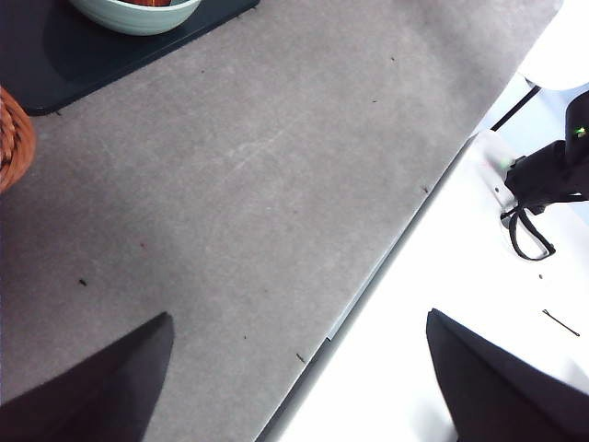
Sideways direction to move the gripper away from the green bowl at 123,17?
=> Right
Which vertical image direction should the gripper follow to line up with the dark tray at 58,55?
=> Up
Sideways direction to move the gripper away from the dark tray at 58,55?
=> Right
